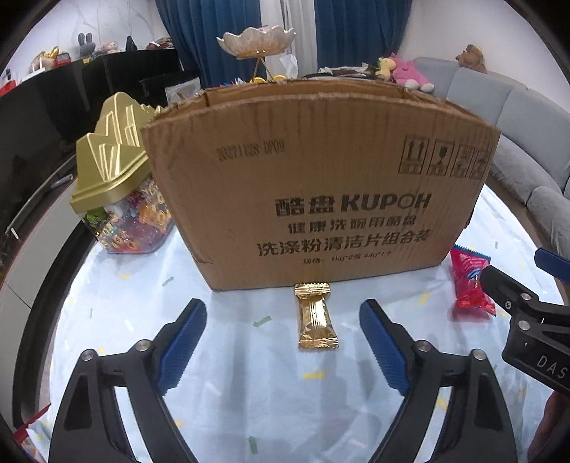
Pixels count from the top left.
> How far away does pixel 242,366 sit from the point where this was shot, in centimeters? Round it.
14 centimeters
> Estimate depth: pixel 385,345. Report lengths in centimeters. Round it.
7 centimeters
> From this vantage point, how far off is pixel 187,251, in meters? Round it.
0.23 meters
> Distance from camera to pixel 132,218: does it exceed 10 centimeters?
yes
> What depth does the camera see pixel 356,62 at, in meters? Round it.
1.77 meters
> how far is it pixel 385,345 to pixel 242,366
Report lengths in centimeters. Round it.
11 centimeters
